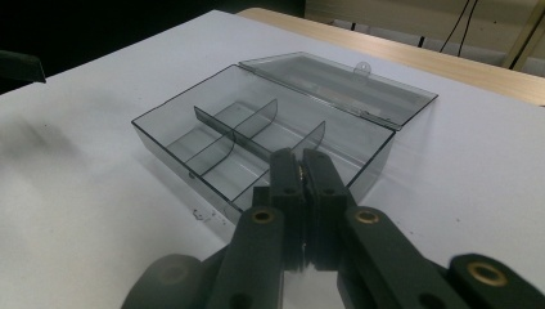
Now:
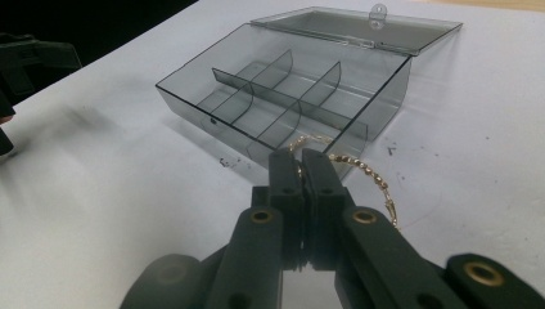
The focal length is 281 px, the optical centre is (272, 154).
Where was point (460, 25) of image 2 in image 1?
[436, 97]
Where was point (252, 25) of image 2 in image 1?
[240, 68]
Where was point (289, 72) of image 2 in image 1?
[273, 120]
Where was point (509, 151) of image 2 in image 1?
[477, 237]
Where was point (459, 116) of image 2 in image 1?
[433, 193]
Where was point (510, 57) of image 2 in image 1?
[478, 137]
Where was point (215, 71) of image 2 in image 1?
[197, 110]
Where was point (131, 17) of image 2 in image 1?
[111, 24]
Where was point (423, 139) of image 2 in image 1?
[399, 214]
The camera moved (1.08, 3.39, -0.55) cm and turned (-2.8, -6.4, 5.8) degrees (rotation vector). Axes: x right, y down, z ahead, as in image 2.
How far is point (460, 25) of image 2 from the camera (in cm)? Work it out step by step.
Match in image 1: (436, 97)
Lens distortion: small
With the camera's turn undone = (436, 97) rotated by (2.8, 6.4, -5.8) degrees = (476, 58)
Shift in y = 58 - 25 = 33 px
Pixels from centre = 58 - 154 = -96 px
Depth = (focal length × move down - pixels from centre × move ahead) / shift = (281 × 3.39 - (-96) × (-0.55)) / 33 = (952.59 - 52.8) / 33 = 899.79 / 33 = 27.3 cm
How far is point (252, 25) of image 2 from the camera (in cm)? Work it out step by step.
Match in image 1: (240, 68)
Lens distortion: small
With the camera's turn undone = (240, 68) rotated by (2.8, 6.4, -5.8) degrees = (262, 56)
Shift in y = 56 - 25 = 31 px
Pixels from centre = 56 - 154 = -98 px
Depth = (focal length × move down - pixels from centre × move ahead) / shift = (281 × 3.39 - (-98) × (-0.55)) / 31 = (952.59 - 53.9) / 31 = 898.69 / 31 = 29.0 cm
